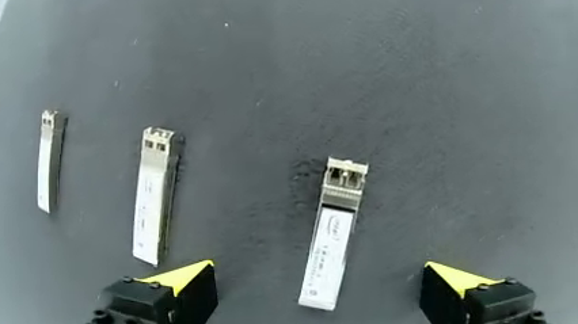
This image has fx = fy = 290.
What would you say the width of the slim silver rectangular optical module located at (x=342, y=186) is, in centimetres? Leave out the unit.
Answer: 1.4
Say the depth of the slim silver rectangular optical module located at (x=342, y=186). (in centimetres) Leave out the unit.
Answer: 9.9
